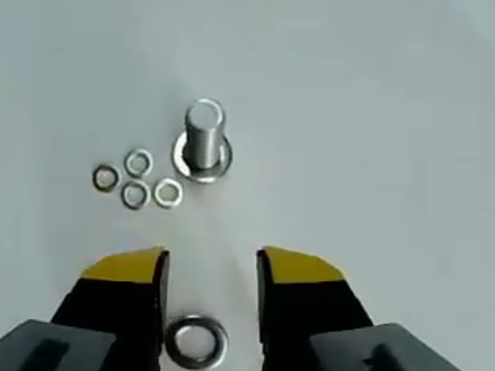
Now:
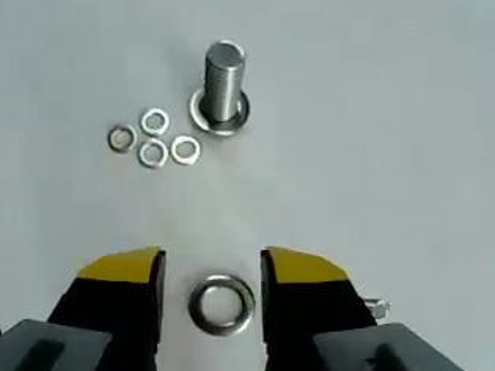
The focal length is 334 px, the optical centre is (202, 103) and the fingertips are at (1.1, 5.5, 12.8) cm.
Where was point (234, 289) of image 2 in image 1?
[208, 328]
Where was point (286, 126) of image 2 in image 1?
[273, 164]
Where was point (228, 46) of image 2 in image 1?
[208, 106]
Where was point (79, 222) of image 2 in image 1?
[64, 256]
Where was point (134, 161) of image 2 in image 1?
[118, 200]
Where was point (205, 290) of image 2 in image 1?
[180, 328]
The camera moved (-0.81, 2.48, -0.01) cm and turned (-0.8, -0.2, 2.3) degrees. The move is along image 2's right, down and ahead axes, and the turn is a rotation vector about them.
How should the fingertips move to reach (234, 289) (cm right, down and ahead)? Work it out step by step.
Same point in image 1: (208, 328)
Lens distortion: too large to triangulate
Depth by eye ≈ 15.9 cm
Right of the camera ≈ 1.7 cm
Down from the camera ≈ 10.1 cm
From the fingertips = (right, down, depth) - fingertips = (1.7, 10.1, 15.9) - (1.1, 5.5, 12.8) = (0.6, 4.6, 3.1) cm
Would the fingertips close on that exact spot? no
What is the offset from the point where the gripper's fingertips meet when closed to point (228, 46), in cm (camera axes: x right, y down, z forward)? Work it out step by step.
Same point in image 1: (208, 106)
Lens distortion: small
Corrected for the turn = (208, 106) rotated by (0.8, 0.2, -2.3) degrees = (209, 101)
Disparity in y = 101 - 46 = 55 px
Pixels from centre = 101 - 103 = -2 px
Depth = (focal length * move down - pixels from centre * move ahead) / disparity = (334 * 2.48 - (-2) * (-0.01)) / 55 = (828.32 - 0.02) / 55 = 828.3 / 55 = 15.1 cm
Right of the camera = (x - centre x) * depth / focal length = (228 - 202) * 15.1 / 334 = 1.2 cm
Down from the camera = (y - centre y) * depth / focal length = (46 - 103) * 15.1 / 334 = -2.6 cm
From the fingertips = (right, down, depth) - fingertips = (1.2, -2.6, 15.1) - (1.1, 5.5, 12.8) = (0.1, -8.1, 2.3) cm
Would the fingertips close on that exact spot? no
